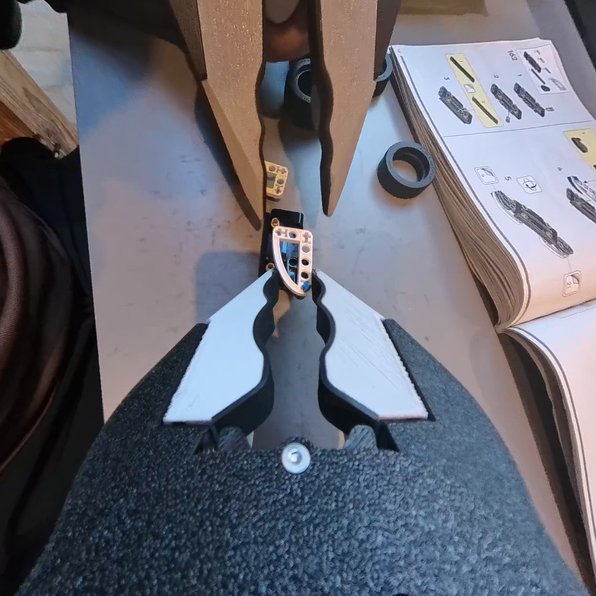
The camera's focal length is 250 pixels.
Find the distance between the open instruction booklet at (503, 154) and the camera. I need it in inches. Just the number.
8.0
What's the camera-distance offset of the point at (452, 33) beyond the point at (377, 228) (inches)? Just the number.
2.2
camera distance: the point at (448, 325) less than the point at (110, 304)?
No
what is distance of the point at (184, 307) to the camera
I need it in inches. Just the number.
6.3
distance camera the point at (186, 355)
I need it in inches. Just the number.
3.2
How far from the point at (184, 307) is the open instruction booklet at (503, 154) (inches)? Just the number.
10.7
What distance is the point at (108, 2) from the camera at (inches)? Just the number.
7.5
